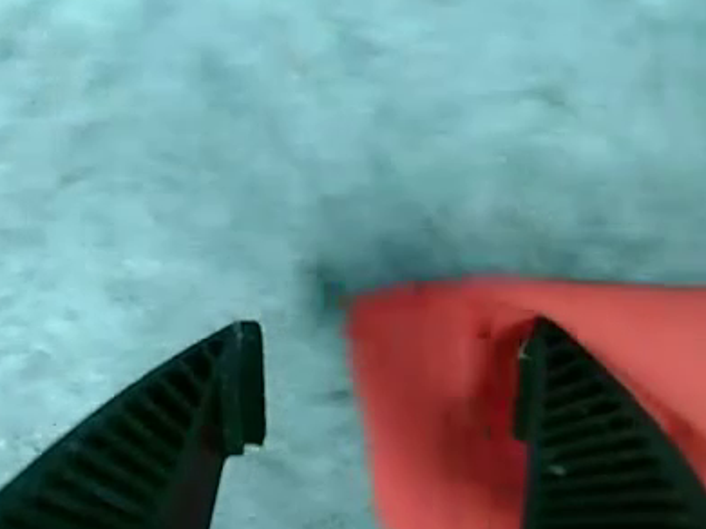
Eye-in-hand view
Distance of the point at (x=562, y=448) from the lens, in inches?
3.9 in.
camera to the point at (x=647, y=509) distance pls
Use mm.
91 mm.
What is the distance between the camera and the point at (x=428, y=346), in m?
0.129 m.
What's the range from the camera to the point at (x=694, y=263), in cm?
13.0 cm.
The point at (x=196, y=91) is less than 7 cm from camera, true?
No.
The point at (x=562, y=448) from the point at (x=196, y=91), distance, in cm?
6.6 cm.
